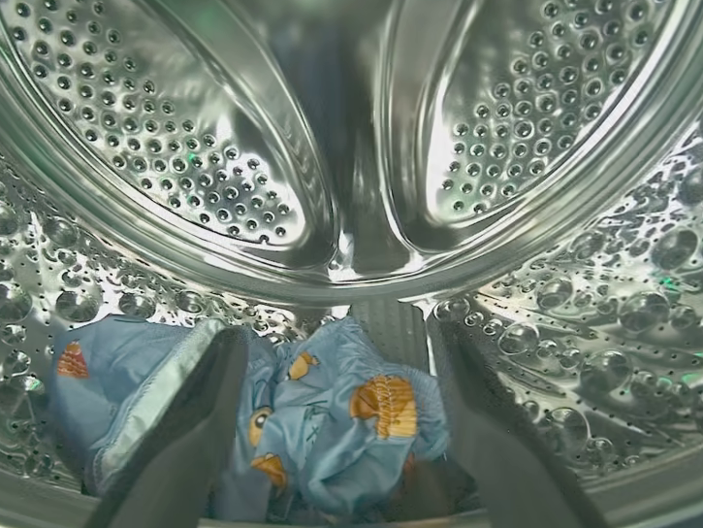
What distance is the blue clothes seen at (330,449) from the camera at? 191 mm or so.
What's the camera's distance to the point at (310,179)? That's 376 mm.
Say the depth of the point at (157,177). Roughly 397 mm.
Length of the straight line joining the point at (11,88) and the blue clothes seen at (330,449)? Around 353 mm, point to point.
